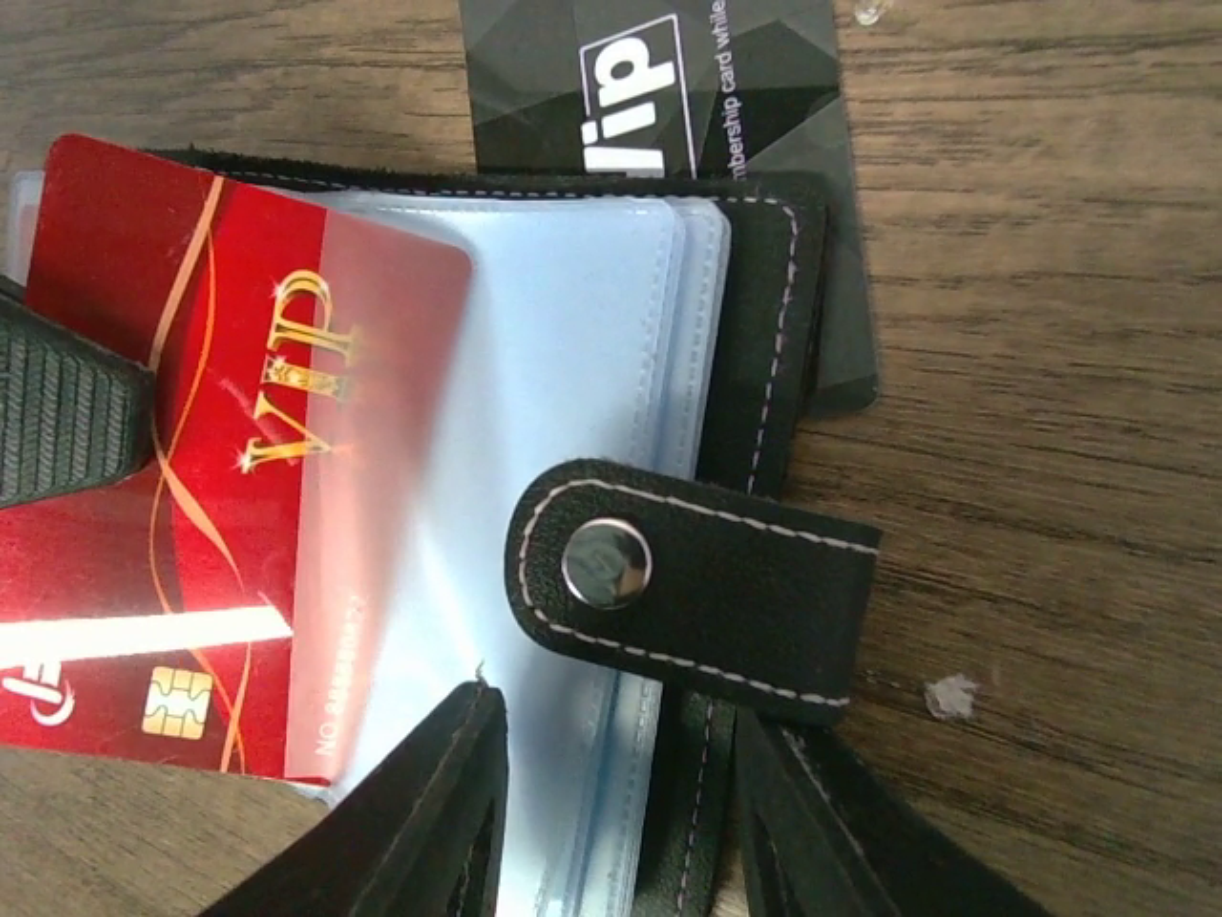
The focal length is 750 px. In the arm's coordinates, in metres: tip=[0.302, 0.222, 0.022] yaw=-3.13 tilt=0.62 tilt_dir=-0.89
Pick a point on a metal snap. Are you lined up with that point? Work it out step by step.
Metal snap: pixel (608, 562)
Spot straight below the gripper: (619, 727)
Error right in the image ~ 0.006 m
Error up in the image ~ 0.023 m
Image right, in the arm's axes = (cos(yaw), sin(yaw)) = (cos(-3.13), sin(-3.13)) = (-1.000, -0.012)
Image up, in the arm's axes = (-sin(yaw), cos(yaw)) = (0.012, -1.000)
Move = error right * image right + error up * image up = 0.006 * (-1.000, -0.012) + 0.023 * (0.012, -1.000) = (-0.006, -0.023) m
Goal = tip + move = (0.302, 0.222) + (-0.006, -0.023) = (0.296, 0.199) m
Length of the move = sqrt((-0.006)**2 + (-0.023)**2) = 0.024 m
Lined up (within 0.02 m)? 0.024 >= 0.02, so no
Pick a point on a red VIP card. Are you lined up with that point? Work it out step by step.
Red VIP card: pixel (294, 325)
Spot straight below the gripper: (619, 727)
Error right in the image ~ -0.042 m
Error up in the image ~ 0.052 m
Image right, in the arm's axes = (cos(yaw), sin(yaw)) = (cos(-3.13), sin(-3.13)) = (-1.000, -0.012)
Image up, in the arm's axes = (-sin(yaw), cos(yaw)) = (0.012, -1.000)
Move = error right * image right + error up * image up = -0.042 * (-1.000, -0.012) + 0.052 * (0.012, -1.000) = (0.043, -0.051) m
Goal = tip + move = (0.302, 0.222) + (0.043, -0.051) = (0.345, 0.171) m
Length of the move = sqrt(0.043**2 + (-0.051)**2) = 0.067 m
Lined up (within 0.02 m)? 0.067 >= 0.02, so no
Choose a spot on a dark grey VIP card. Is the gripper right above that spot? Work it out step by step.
Dark grey VIP card: pixel (631, 86)
Spot straight below the gripper: (619, 727)
Error right in the image ~ -0.001 m
Error up in the image ~ 0.087 m
Image right, in the arm's axes = (cos(yaw), sin(yaw)) = (cos(-3.13), sin(-3.13)) = (-1.000, -0.012)
Image up, in the arm's axes = (-sin(yaw), cos(yaw)) = (0.012, -1.000)
Move = error right * image right + error up * image up = -0.001 * (-1.000, -0.012) + 0.087 * (0.012, -1.000) = (0.002, -0.087) m
Goal = tip + move = (0.302, 0.222) + (0.002, -0.087) = (0.304, 0.135) m
Length of the move = sqrt(0.002**2 + (-0.087)**2) = 0.087 m
Lined up (within 0.02 m)? 0.087 >= 0.02, so no
